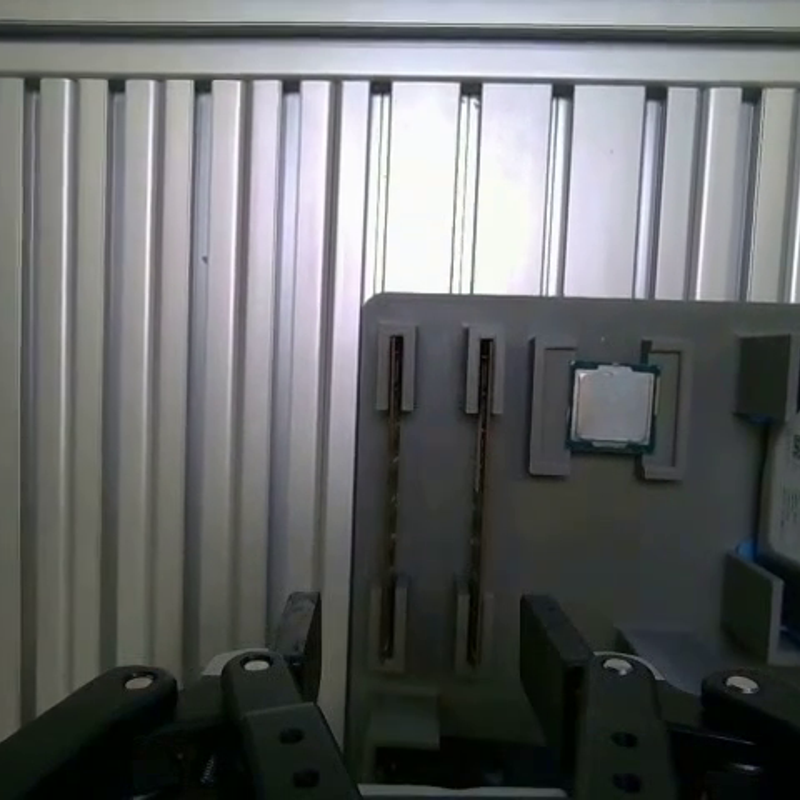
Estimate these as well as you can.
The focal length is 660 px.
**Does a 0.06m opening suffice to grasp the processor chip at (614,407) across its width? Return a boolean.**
true

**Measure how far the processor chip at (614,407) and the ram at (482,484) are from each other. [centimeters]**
6.2cm

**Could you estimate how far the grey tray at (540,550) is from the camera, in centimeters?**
28.6cm

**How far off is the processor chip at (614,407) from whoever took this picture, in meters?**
0.269m

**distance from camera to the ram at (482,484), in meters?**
0.280m

